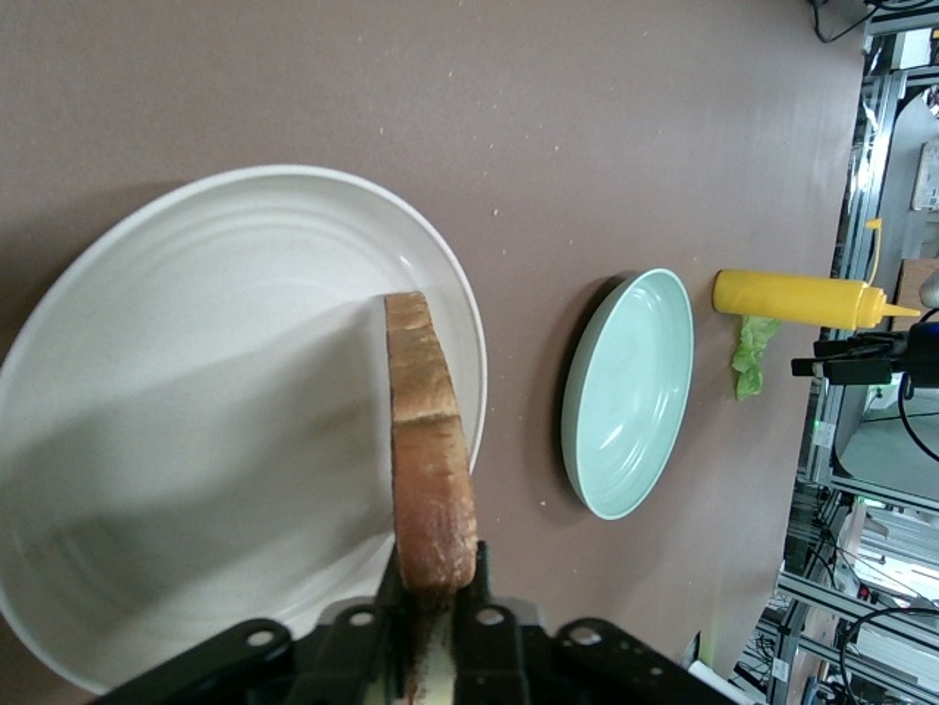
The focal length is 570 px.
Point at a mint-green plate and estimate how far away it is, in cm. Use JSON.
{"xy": [631, 367], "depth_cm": 47.0}
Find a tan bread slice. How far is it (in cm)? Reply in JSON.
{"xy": [435, 513], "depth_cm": 12.3}
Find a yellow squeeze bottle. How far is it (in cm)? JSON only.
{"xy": [848, 304], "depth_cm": 53.4}
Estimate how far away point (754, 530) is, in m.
1.00
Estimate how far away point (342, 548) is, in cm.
25.7
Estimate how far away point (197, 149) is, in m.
0.19
